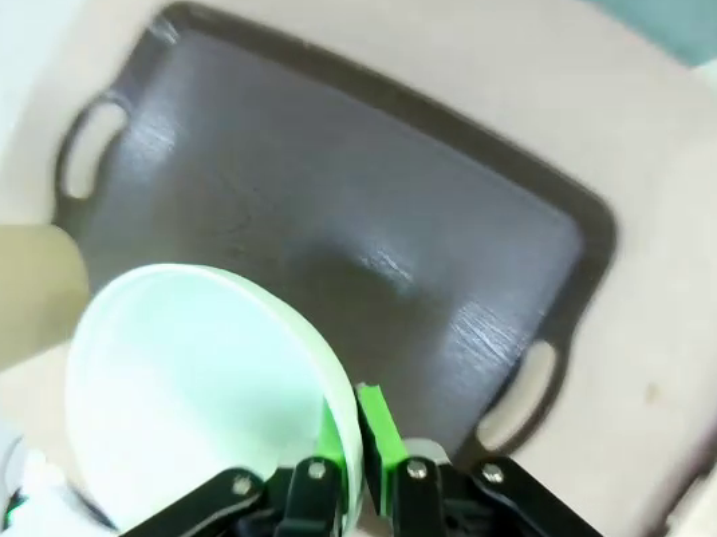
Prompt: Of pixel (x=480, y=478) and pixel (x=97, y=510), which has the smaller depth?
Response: Pixel (x=480, y=478)

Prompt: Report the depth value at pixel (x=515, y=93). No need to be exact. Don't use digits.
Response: Thirteen inches

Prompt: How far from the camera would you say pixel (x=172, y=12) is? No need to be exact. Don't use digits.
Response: Thirteen inches

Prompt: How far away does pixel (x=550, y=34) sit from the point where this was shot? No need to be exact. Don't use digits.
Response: Thirteen inches

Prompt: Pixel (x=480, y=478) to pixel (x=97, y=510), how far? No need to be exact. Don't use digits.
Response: Twenty-three inches

